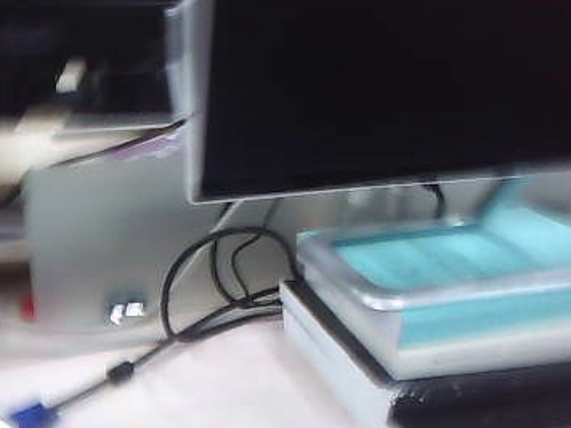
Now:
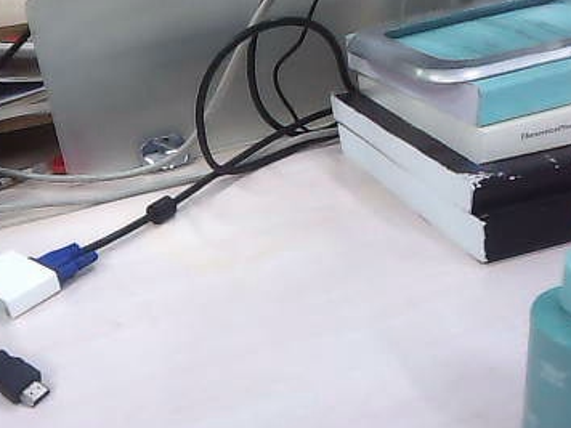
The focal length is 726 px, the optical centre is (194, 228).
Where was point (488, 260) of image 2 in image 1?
out of view
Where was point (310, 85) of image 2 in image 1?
[262, 267]
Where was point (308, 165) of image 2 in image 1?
[254, 341]
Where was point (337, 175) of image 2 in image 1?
[278, 355]
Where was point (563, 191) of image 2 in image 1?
[463, 412]
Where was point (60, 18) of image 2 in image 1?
[50, 191]
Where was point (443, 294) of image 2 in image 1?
out of view
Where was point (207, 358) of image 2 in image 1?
out of view
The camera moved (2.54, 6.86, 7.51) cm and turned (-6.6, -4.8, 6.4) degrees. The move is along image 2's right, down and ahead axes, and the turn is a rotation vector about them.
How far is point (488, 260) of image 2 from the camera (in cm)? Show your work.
Same point in image 1: out of view, so can't triangulate
Estimated depth ≈ 43.5 cm
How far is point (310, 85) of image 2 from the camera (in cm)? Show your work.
Same point in image 1: (262, 267)
Lens distortion: small
With the camera's turn undone = (262, 267) rotated by (6.6, 4.8, -6.4) degrees = (323, 172)
Shift in y = 172 - 85 = 87 px
Pixels from centre = 172 - 228 = -56 px
Depth = (focal length * move down - pixels from centre * move ahead) / shift = (726 * 6.86 - (-56) * 7.51) / 87 = (4980.36 - (-420.56)) / 87 = 5400.92 / 87 = 62.1 cm
